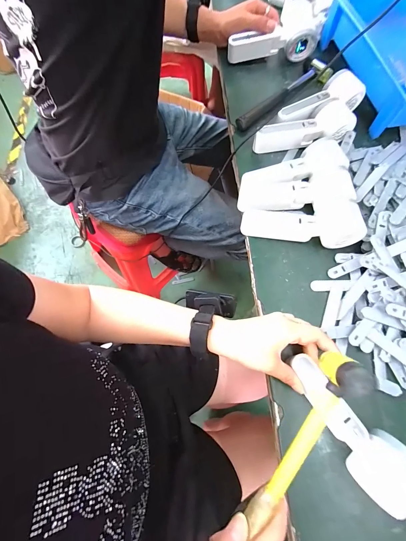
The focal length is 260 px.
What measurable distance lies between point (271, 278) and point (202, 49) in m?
1.081

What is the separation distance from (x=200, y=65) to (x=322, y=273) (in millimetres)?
1225

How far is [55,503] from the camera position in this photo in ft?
0.561

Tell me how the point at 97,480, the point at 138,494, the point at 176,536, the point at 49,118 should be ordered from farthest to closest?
the point at 49,118 > the point at 176,536 > the point at 138,494 > the point at 97,480

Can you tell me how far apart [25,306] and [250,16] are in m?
0.629

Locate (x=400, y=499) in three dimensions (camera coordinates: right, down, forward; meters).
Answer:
(0.194, 0.224, 0.254)

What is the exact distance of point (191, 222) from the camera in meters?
0.602

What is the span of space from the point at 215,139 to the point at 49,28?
0.546 metres

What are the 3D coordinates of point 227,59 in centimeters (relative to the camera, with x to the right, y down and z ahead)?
(5.1, -44.0, 54.0)

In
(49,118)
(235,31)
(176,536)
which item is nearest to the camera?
(176,536)

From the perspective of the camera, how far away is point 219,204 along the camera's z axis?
0.608 m

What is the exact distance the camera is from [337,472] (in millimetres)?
296

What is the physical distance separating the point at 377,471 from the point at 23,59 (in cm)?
66.0

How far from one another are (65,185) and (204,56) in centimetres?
89.3

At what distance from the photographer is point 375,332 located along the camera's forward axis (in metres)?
0.335

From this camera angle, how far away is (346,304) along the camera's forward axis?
35.6 centimetres

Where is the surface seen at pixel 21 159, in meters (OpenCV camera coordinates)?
(-0.946, -0.581, 1.354)

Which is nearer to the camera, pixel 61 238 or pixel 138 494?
pixel 138 494

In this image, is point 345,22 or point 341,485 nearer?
point 341,485

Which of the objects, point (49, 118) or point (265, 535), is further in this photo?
point (49, 118)

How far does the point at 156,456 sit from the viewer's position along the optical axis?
414 millimetres

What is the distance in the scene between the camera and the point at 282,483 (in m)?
0.208

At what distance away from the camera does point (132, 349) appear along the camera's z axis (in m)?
0.452
